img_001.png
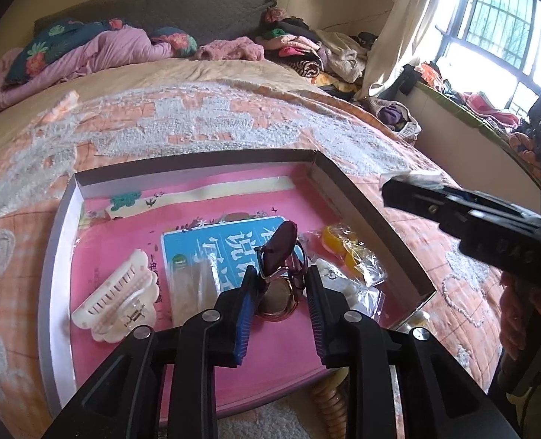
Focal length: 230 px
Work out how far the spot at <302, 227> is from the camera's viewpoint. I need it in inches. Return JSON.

{"value_in": 9.1}

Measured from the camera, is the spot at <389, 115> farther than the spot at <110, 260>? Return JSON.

{"value": true}

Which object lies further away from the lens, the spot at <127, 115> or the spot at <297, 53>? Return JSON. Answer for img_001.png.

{"value": "spot at <297, 53>"}

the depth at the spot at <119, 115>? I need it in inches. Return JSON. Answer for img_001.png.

{"value_in": 14.2}

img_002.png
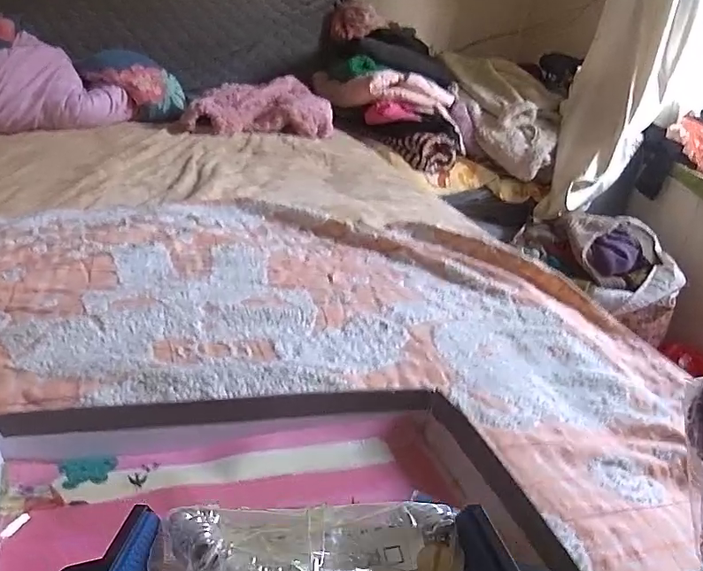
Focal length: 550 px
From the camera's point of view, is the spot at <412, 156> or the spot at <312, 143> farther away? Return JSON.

{"value": "spot at <412, 156>"}

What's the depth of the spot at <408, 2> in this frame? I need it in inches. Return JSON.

{"value_in": 86.1}

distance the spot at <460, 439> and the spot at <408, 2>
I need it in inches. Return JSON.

{"value_in": 90.3}

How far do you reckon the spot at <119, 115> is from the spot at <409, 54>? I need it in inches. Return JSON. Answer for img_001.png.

{"value_in": 73.1}

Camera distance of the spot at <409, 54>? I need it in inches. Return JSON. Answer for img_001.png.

{"value_in": 44.7}

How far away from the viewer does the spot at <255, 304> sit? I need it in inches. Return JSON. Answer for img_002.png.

{"value_in": 21.1}

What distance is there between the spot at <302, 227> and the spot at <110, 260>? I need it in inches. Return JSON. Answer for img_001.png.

{"value_in": 7.3}

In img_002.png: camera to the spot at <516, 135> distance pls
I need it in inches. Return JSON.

{"value_in": 66.8}

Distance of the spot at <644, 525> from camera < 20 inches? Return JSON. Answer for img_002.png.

{"value": true}

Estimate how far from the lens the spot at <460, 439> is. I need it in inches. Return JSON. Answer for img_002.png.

{"value_in": 14.0}

